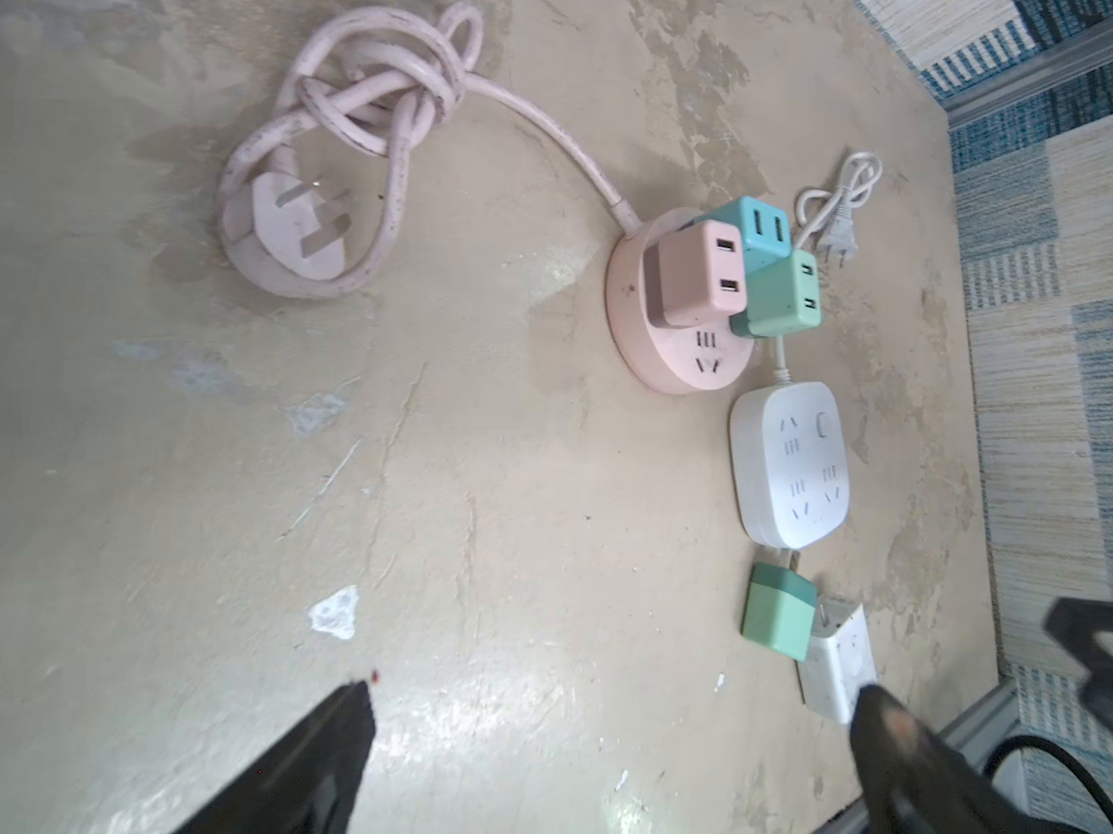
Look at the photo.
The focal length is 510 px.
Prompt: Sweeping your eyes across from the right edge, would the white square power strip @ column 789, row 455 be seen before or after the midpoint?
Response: Before.

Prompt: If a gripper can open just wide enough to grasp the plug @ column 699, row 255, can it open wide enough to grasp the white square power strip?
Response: No.

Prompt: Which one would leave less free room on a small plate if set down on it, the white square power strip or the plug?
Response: The white square power strip.

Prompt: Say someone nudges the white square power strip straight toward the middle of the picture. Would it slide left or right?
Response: Left.

